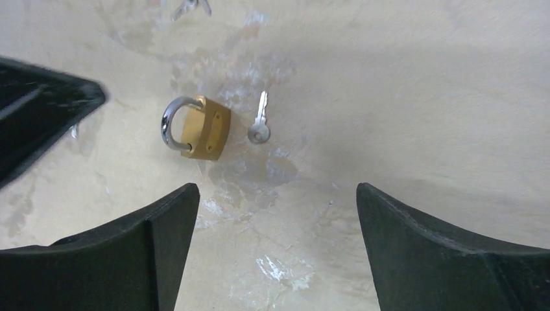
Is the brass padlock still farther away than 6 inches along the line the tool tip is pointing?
Nope.
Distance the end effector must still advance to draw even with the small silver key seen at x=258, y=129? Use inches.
3.4 inches.
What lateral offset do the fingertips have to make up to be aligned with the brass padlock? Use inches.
Left 2.1 inches.
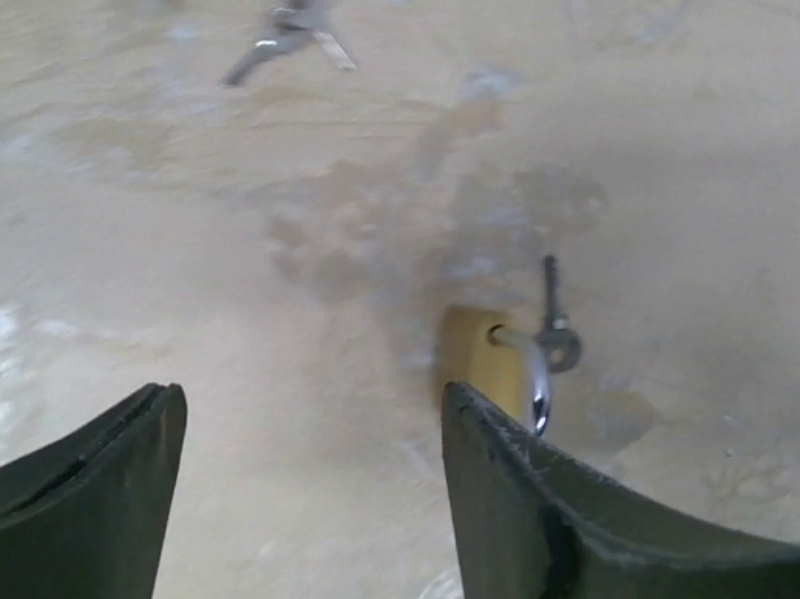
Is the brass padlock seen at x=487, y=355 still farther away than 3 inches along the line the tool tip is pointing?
Nope.
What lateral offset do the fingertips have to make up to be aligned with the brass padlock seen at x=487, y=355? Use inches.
Right 2.0 inches.
